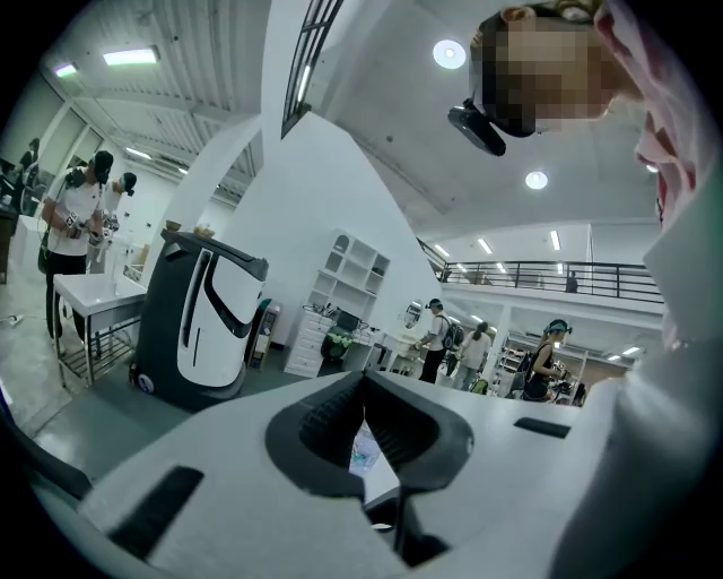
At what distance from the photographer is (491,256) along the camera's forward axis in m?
6.07

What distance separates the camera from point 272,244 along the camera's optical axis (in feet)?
6.61

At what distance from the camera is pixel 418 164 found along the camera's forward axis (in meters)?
4.82

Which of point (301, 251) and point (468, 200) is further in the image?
point (468, 200)

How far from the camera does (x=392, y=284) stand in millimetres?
2848

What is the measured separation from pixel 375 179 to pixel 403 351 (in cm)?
292.0

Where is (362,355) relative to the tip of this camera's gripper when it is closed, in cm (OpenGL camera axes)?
(1.4, -89.5, -215.1)

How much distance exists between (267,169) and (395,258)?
240.3 cm

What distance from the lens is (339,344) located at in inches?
70.95

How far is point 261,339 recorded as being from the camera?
1.47 m

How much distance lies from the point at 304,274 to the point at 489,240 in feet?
23.54

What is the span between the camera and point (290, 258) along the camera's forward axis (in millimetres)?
2121

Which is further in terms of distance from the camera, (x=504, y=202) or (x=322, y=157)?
(x=504, y=202)

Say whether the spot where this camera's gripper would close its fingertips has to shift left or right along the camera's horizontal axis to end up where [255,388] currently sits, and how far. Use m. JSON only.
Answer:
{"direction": "left", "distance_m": 0.907}

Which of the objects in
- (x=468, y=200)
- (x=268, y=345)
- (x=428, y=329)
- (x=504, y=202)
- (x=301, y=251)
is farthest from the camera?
(x=468, y=200)

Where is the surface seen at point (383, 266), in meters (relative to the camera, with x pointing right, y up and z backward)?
(0.362, 0.333, -2.642)

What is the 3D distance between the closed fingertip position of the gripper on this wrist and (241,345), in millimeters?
1175

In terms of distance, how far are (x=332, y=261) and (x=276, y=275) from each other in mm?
759

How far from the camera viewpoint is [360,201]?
8.164 ft

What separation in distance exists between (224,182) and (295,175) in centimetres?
244.9

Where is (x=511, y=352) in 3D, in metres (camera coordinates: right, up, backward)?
(3.821, -1.648, -3.317)

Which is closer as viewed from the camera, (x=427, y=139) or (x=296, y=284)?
(x=296, y=284)

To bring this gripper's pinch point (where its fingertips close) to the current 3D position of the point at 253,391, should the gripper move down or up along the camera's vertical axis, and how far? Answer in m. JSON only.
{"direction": "down", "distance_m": 0.817}

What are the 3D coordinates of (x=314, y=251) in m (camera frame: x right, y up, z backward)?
(-0.624, 0.488, -2.243)

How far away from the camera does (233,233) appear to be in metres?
1.80

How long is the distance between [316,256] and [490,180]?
5798 mm

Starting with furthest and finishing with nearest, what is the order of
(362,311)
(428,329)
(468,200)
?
(468,200) → (428,329) → (362,311)
